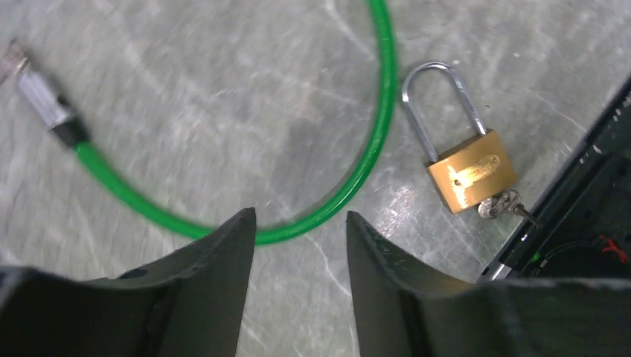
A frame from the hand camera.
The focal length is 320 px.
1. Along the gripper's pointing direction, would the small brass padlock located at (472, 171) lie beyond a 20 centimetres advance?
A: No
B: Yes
A
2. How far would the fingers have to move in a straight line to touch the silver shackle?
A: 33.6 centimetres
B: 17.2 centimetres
B
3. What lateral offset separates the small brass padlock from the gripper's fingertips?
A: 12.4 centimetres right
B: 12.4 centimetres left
A
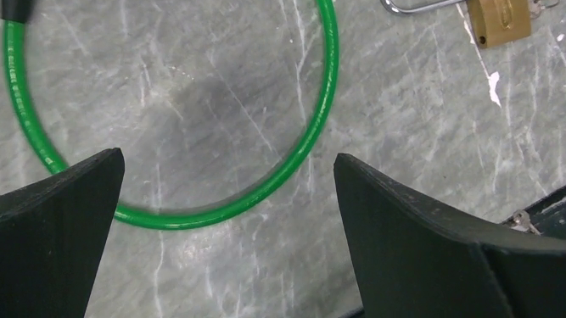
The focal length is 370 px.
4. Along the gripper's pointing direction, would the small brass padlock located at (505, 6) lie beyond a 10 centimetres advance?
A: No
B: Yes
B
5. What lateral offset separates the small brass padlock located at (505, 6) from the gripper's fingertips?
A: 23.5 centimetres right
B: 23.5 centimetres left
A
